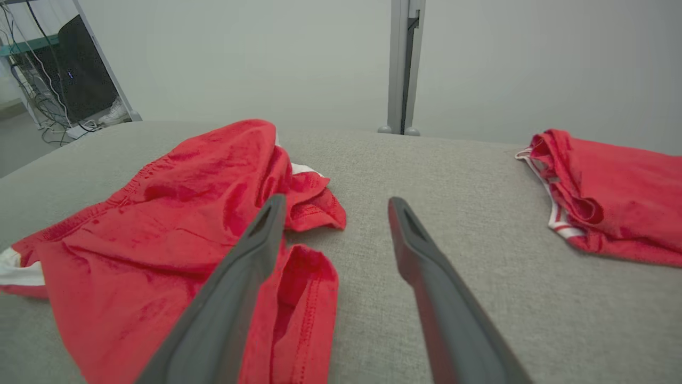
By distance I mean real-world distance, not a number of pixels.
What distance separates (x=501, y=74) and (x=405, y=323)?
0.584 meters

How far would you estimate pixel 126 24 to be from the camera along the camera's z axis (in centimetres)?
76.5

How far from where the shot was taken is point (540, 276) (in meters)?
0.187

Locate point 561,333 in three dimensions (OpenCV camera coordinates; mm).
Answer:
(139, 91, 156)

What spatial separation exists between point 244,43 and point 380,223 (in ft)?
2.204

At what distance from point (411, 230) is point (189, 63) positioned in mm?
923

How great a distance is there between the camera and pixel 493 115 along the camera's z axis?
59.9 centimetres

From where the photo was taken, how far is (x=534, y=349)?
0.494ft

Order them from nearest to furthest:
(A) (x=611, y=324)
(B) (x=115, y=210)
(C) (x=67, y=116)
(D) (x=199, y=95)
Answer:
(A) (x=611, y=324)
(B) (x=115, y=210)
(D) (x=199, y=95)
(C) (x=67, y=116)

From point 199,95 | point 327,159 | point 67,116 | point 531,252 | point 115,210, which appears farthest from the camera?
point 67,116

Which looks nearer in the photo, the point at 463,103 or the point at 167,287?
the point at 167,287

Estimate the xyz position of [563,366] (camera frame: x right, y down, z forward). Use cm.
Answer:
(12.9, 10.3, 14.2)

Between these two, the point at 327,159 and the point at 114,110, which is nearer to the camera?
the point at 327,159

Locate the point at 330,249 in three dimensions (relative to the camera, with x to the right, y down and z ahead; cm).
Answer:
(-0.8, 5.2, 21.8)

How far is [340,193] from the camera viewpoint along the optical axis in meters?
0.275

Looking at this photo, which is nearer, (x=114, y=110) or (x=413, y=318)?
(x=413, y=318)

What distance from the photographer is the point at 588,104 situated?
0.521 metres

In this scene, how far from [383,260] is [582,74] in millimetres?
604

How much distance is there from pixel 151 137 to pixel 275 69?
0.372 m

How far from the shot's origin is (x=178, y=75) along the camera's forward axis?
2.683 ft

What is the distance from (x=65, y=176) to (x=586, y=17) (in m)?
0.899

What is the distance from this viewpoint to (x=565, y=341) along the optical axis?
15.2cm

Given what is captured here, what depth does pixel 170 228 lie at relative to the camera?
0.739 feet
